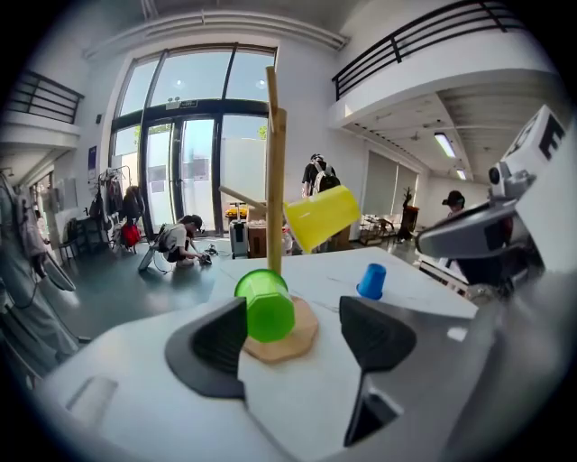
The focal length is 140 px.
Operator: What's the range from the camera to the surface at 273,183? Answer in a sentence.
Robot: Judging by eye, the surface at 273,183 is 0.16 meters from the camera.
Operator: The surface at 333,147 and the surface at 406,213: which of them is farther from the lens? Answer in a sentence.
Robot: Between the surface at 333,147 and the surface at 406,213, the object deeper in the scene is the surface at 406,213.
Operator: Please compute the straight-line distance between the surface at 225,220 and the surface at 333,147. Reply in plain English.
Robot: Straight-line distance, the surface at 225,220 to the surface at 333,147: 2.61 meters.
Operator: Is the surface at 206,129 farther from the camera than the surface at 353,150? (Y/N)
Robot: N
